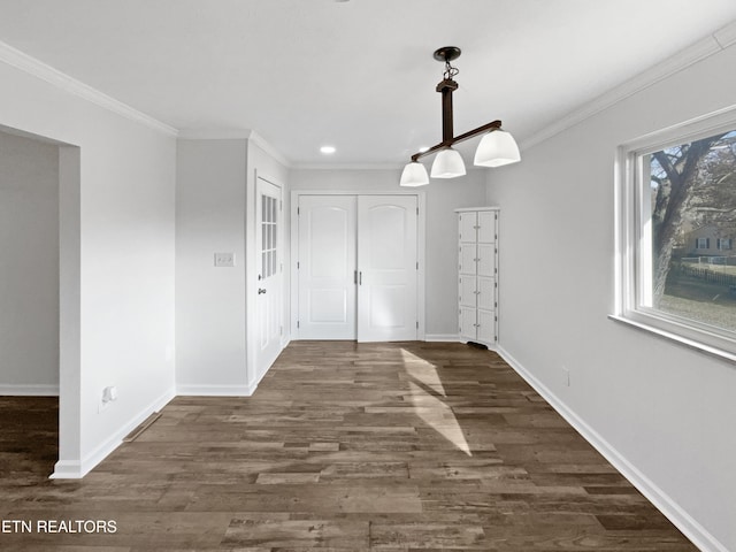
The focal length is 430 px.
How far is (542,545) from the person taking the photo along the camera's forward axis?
1.94 metres

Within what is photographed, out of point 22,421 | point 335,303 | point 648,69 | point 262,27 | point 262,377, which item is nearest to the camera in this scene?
point 262,27

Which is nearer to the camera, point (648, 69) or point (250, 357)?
point (648, 69)

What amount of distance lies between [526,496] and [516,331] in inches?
96.3

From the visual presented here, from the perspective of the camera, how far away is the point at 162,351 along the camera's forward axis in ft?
11.8

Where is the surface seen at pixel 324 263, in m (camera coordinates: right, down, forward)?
(-0.58, -0.16, 5.71)

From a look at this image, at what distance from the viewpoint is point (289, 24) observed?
5.98 ft

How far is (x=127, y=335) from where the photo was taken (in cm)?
306

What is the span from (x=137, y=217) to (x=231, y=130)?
1.09 m

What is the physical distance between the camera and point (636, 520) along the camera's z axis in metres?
2.10

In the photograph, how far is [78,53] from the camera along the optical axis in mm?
2104

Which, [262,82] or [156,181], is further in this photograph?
[156,181]

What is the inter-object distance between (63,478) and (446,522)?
7.26ft

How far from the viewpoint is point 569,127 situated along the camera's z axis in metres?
3.24

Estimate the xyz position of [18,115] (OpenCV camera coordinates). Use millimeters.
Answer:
(-1754, -806, 2141)

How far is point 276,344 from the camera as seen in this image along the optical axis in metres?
5.01

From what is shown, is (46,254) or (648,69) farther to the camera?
(46,254)

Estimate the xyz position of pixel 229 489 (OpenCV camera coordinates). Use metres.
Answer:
(-0.78, 1.19, 2.38)

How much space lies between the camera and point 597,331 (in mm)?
2912

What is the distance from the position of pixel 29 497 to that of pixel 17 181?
274cm

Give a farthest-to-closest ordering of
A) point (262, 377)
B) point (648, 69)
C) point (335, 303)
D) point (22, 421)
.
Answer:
point (335, 303) → point (262, 377) → point (22, 421) → point (648, 69)

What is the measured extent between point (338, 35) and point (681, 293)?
2.22 m

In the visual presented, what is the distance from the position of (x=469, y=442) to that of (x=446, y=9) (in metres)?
2.55
